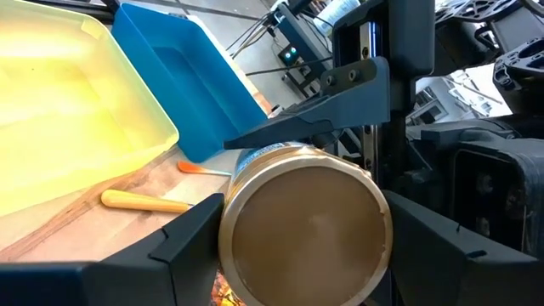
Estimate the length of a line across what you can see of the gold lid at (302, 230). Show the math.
Actual size ≈ 5.5 cm
Endpoints: (220, 230), (392, 230)
Apparent size = 392 - 220 = 172 px
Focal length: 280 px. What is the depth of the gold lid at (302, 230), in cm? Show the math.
Distance = focal length × actual size / apparent size = 280 × 5.5 / 172 = 9.0 cm
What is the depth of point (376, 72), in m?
0.12
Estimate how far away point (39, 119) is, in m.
0.28
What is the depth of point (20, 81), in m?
0.29
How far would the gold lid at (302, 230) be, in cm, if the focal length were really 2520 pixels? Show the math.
Distance = focal length × actual size / apparent size = 2520 × 5.5 / 172 = 80.6 cm
